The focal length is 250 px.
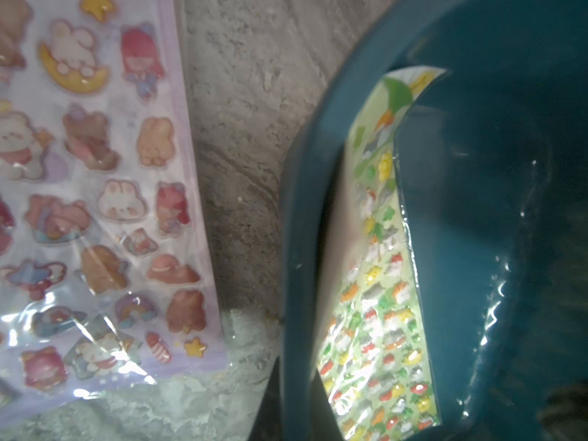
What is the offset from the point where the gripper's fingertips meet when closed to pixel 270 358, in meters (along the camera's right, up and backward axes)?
(-0.012, -0.014, -0.032)

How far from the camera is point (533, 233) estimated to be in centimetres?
13.2

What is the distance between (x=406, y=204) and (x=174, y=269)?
0.109 m

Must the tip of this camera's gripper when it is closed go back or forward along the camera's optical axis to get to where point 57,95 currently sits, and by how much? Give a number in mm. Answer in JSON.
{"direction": "back", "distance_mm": 19}

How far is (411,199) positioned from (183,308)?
4.52 inches

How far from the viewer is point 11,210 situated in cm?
7.8

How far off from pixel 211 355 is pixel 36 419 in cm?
6.8

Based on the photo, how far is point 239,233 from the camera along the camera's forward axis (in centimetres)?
10.5

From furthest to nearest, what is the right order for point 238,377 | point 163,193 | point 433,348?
point 433,348
point 238,377
point 163,193

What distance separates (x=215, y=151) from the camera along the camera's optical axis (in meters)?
0.094

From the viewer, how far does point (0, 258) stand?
8.1cm

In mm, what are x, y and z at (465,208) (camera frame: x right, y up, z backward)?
(91, 6, -131)

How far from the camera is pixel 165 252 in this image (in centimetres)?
9.6

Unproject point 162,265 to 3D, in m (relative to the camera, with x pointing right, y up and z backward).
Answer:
(-0.052, -0.017, -0.097)

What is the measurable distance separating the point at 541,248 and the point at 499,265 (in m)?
0.021

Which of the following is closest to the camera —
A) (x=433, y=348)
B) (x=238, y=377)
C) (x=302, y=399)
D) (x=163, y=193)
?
(x=302, y=399)

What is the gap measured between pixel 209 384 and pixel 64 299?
0.070 meters

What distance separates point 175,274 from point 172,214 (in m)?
0.024

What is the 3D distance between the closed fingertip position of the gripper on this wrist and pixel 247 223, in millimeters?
56

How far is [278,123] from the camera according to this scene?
9.9cm

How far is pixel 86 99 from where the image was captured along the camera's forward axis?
0.078 meters

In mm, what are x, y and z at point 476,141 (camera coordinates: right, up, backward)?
(86, 35, -117)

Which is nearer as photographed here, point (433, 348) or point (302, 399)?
point (302, 399)

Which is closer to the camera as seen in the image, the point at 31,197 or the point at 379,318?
the point at 31,197

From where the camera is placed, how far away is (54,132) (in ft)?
0.254

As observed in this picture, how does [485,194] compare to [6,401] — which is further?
[485,194]

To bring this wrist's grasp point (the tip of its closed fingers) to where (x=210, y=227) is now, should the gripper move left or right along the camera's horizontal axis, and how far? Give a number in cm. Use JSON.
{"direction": "left", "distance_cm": 3.4}
